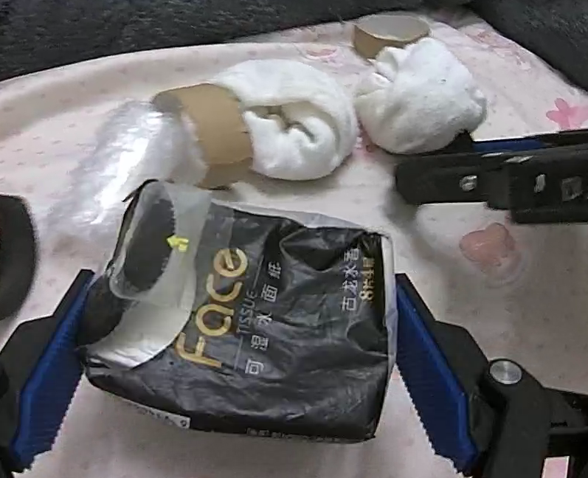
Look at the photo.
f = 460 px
How far back from the lens is point x=233, y=287, in mm? Format: JSON
Answer: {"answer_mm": 101}
which is deeper point x=250, y=49 or point x=194, y=473
Format: JSON
Answer: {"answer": "point x=250, y=49"}
How far from the camera would you say the black tissue pack at x=245, y=327 is, in mm? Format: JSON
Answer: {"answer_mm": 98}
Along the viewing direction, how far away is point x=160, y=270, in mm? Format: JSON
Answer: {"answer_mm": 96}
Is the distance from the camera to point x=166, y=135 greater than the distance to point x=97, y=448? Format: JSON
Answer: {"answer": true}
